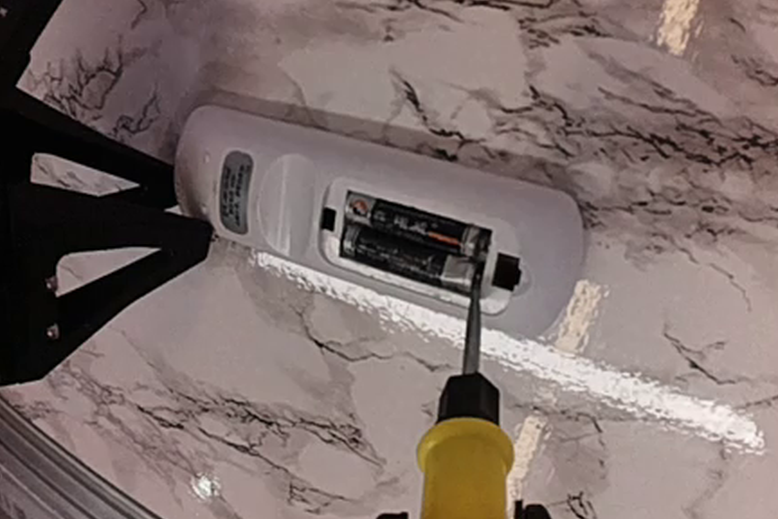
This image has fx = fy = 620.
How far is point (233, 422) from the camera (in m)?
0.247
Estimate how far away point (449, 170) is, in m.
0.182
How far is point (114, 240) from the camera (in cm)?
16.7
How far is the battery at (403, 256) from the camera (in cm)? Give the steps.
Physical size ≈ 4.1 cm
Edges: (343, 238), (472, 278)
Size in the image = √((472 - 343)² + (278 - 238)²) = 135 px
Depth = focal length · physical size / size in the image = 620 · 4.1 / 135 = 18.8 cm
